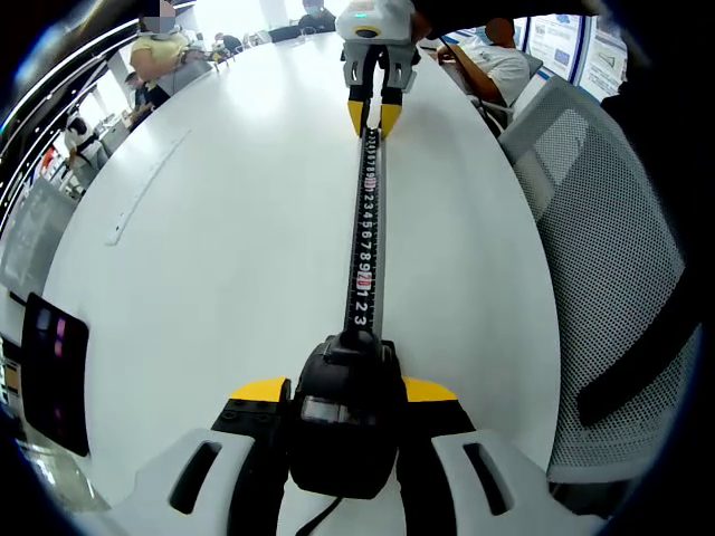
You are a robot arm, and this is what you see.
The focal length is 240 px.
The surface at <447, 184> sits 9.1 inches from the camera.
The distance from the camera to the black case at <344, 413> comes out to 3.0 inches.
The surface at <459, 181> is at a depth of 9.2 inches.
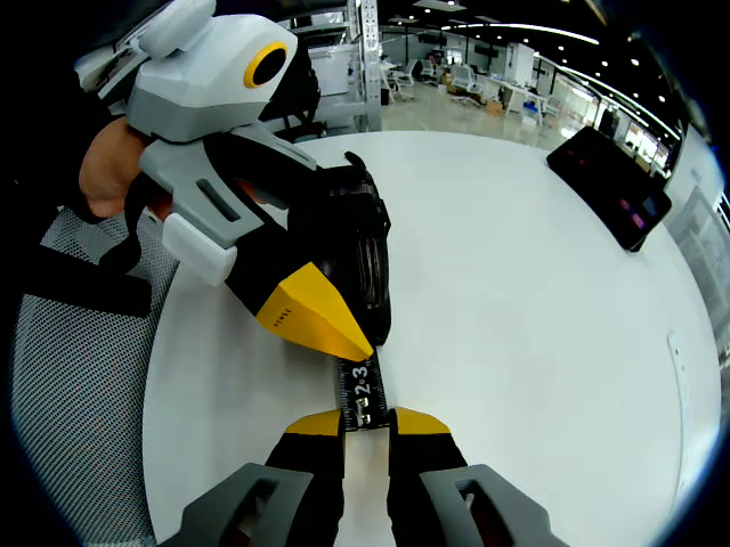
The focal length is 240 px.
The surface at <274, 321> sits 3.5 inches from the camera.
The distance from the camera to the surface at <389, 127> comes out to 84.1 inches.
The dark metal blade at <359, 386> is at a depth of 4.4 inches.
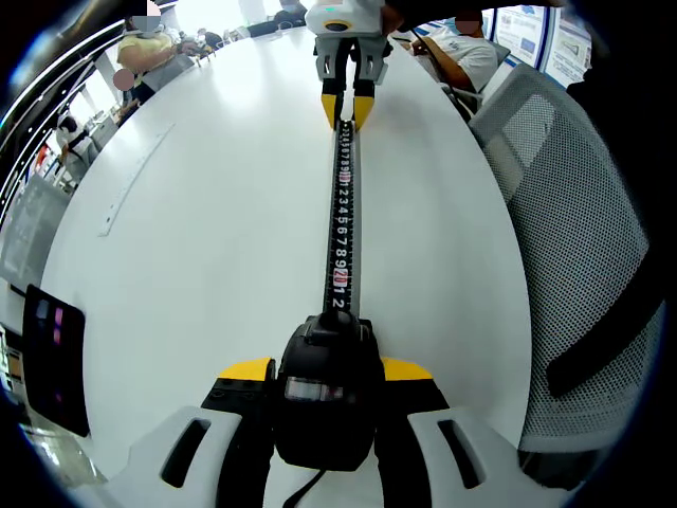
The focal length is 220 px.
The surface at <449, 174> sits 8.8 inches from the camera.
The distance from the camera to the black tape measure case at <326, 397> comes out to 2.7 inches.
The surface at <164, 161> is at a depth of 11.5 inches.
